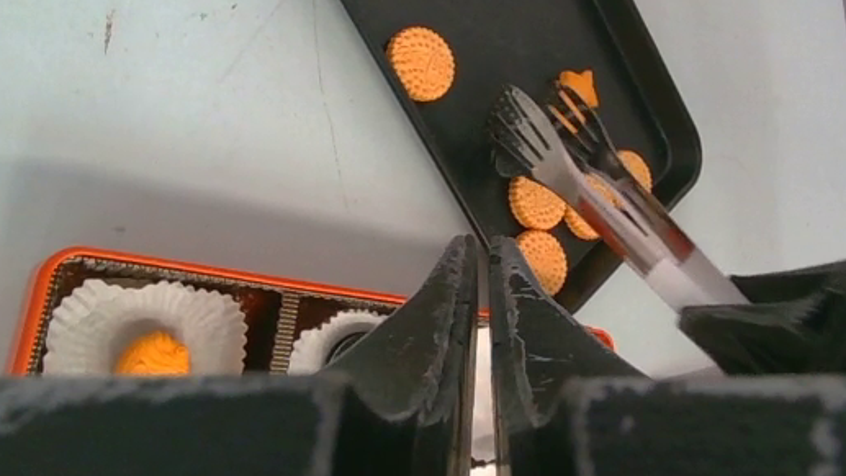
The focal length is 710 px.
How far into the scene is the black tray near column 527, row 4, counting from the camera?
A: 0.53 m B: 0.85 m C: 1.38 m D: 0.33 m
A: 0.53 m
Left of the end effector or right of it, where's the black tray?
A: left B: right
B: right
